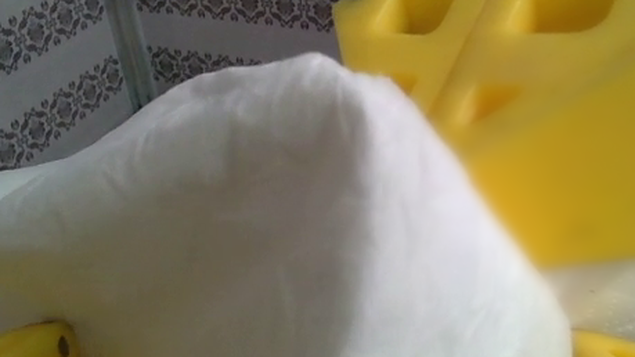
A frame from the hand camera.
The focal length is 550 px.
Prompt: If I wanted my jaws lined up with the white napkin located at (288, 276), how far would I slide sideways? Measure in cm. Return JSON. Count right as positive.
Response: {"right_cm": -0.3}

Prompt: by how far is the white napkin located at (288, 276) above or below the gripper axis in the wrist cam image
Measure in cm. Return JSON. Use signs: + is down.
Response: {"down_cm": -3.2}

